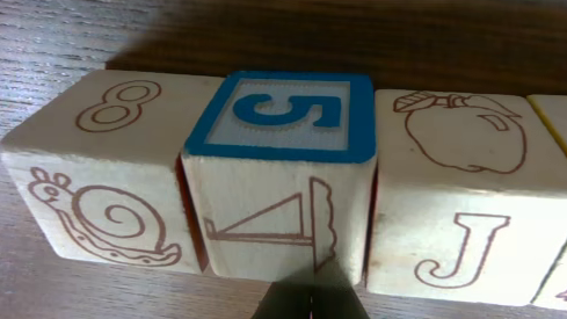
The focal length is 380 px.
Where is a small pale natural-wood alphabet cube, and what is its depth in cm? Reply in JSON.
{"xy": [89, 154], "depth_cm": 6.1}
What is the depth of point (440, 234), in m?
0.063
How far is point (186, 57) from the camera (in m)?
0.083
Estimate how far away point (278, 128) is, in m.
0.063
